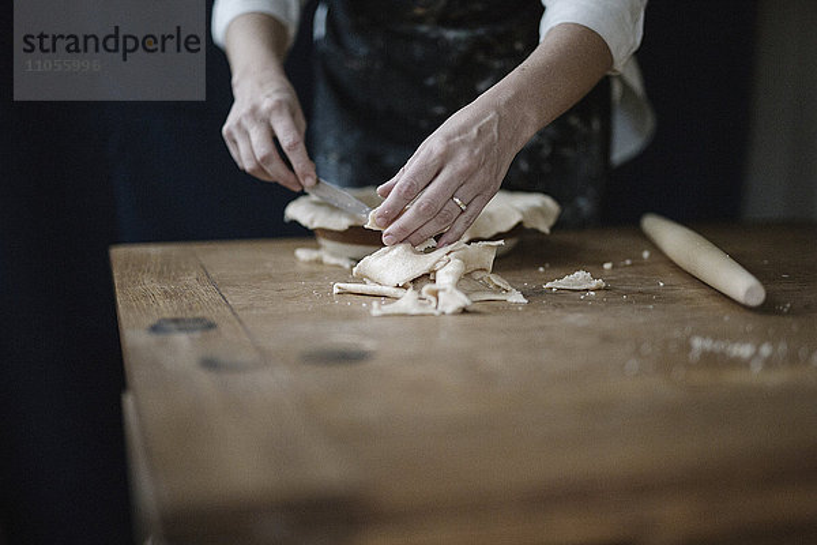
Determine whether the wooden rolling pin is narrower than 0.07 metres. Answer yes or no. Yes.
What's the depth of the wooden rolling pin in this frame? 1.3 metres.
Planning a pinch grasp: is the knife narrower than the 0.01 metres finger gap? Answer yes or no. No.
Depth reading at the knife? 1.4 metres.
